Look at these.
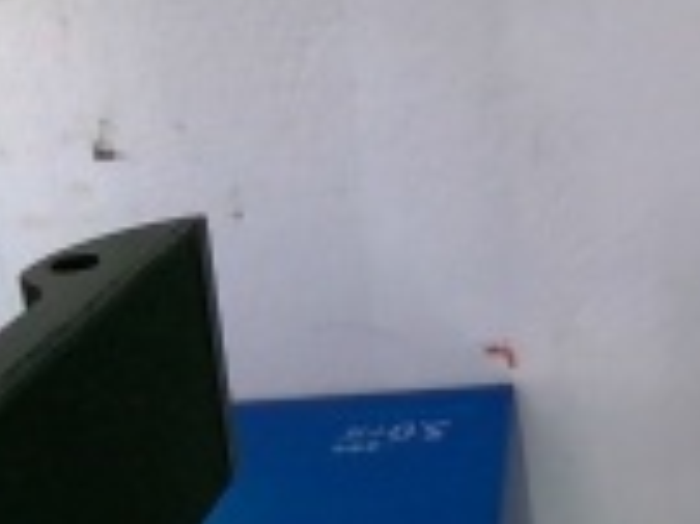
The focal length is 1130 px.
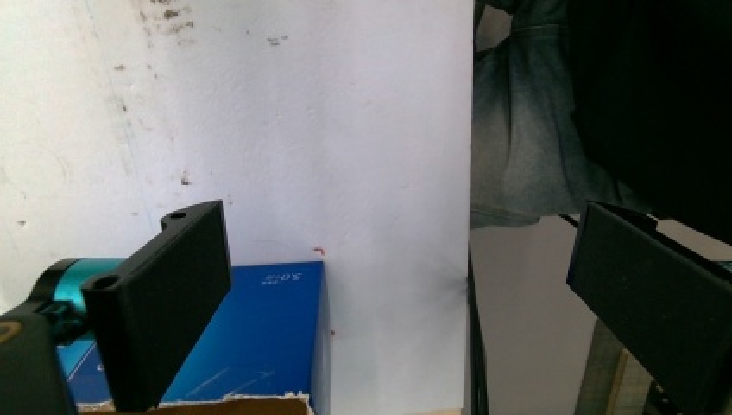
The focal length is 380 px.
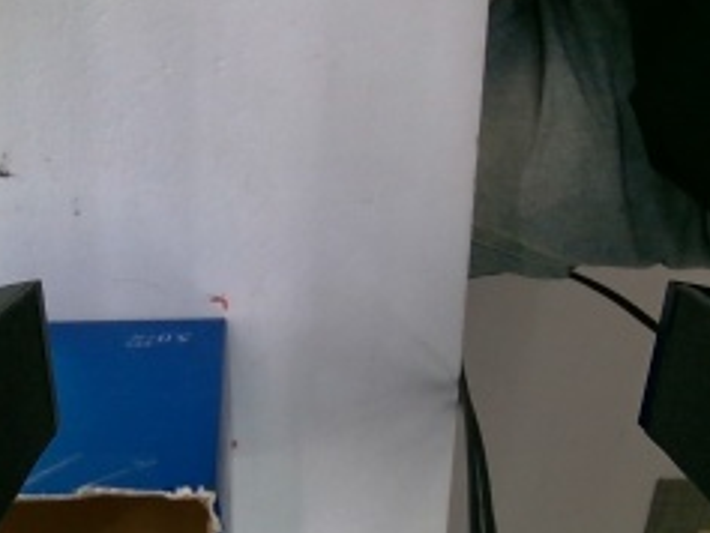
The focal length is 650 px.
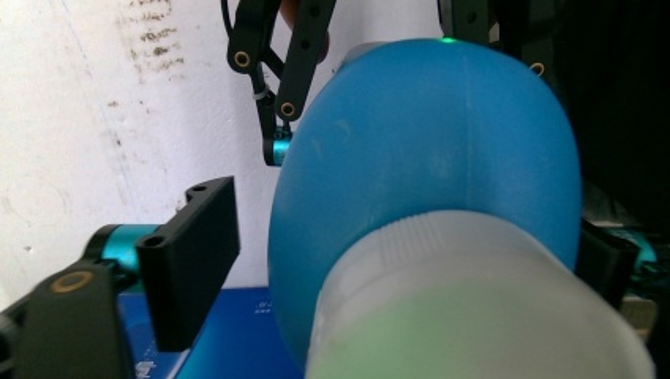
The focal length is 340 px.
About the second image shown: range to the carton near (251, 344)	26 cm.
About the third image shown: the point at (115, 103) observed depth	33 cm.
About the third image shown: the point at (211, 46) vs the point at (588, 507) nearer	The point at (211, 46).
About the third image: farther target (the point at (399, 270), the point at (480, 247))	The point at (480, 247).
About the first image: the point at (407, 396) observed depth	37 cm.
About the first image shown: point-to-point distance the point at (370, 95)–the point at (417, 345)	8 cm.
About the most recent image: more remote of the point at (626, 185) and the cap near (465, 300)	The point at (626, 185).
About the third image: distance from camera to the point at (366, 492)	43 cm.
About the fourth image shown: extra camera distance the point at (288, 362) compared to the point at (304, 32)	14 cm.
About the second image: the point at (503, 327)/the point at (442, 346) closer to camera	The point at (442, 346).
